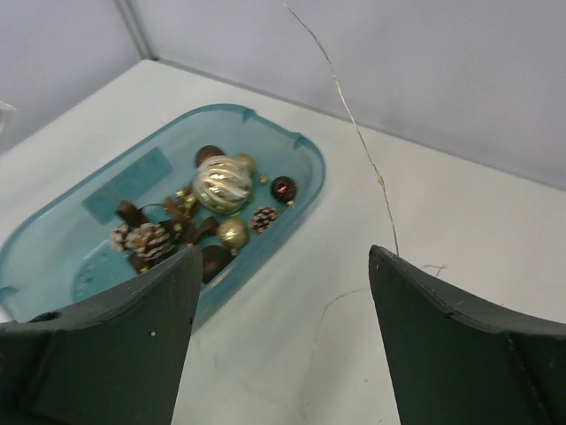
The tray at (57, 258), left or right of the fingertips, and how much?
291 mm left.
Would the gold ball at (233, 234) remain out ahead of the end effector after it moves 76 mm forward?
Yes.
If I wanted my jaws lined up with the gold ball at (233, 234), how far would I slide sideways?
65 mm left.
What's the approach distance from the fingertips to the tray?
151 mm.
